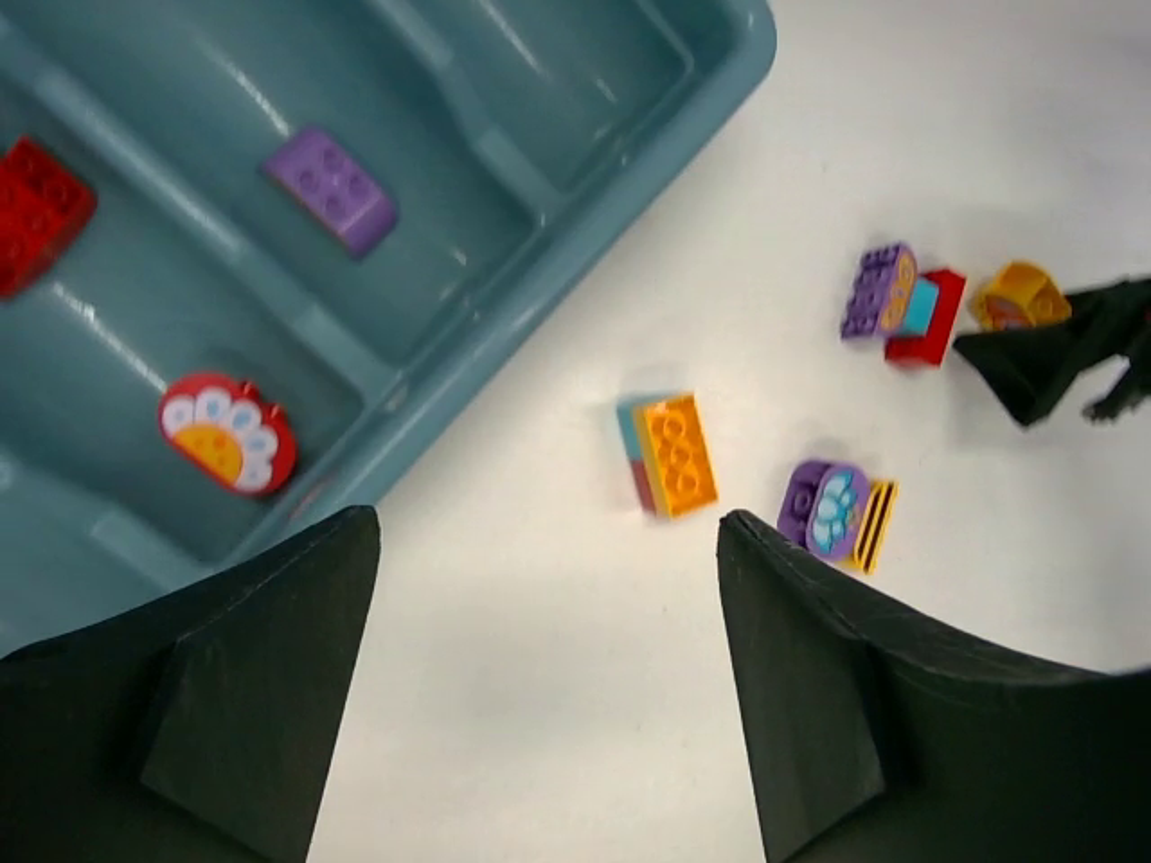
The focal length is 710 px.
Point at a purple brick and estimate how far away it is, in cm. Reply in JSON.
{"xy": [331, 186], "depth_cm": 33.4}
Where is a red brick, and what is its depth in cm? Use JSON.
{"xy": [38, 207], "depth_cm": 29.6}
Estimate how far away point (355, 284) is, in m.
0.355
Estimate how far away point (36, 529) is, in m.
0.314
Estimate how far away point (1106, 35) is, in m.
0.523
